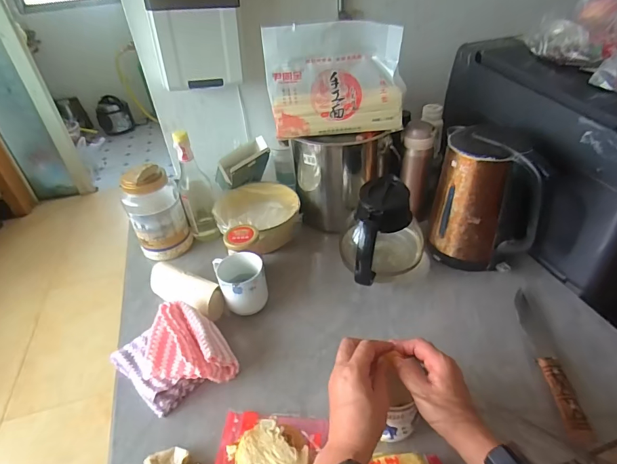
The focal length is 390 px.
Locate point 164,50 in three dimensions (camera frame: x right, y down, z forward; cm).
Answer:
(-28.3, -35.7, 76.2)

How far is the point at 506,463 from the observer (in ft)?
1.085

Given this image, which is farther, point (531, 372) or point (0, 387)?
point (0, 387)

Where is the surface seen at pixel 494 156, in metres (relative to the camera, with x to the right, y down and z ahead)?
(0.287, -0.117, 0.597)

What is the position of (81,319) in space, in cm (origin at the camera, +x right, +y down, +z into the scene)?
(-83.4, 32.3, 142.6)

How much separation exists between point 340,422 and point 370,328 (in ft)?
0.843

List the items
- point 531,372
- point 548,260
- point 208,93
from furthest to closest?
1. point 208,93
2. point 548,260
3. point 531,372

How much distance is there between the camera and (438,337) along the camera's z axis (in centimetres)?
63.6

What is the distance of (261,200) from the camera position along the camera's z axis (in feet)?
2.819

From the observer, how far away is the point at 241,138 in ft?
3.141

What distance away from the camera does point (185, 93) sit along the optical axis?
864 millimetres

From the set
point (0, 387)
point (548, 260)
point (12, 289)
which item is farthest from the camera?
point (12, 289)

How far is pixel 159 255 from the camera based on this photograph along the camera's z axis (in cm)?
80.1

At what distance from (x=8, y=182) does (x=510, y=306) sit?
223.6cm

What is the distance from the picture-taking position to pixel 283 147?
0.943 m

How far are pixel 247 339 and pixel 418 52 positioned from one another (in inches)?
32.41

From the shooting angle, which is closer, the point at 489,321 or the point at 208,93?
the point at 489,321

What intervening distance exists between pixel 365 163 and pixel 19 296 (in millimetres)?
1527

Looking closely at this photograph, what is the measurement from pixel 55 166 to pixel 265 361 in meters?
1.992

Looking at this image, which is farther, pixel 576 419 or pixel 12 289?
pixel 12 289

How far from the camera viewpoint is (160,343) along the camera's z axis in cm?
59.5

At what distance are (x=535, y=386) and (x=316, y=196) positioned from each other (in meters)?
0.505

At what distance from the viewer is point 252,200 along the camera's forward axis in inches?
33.90
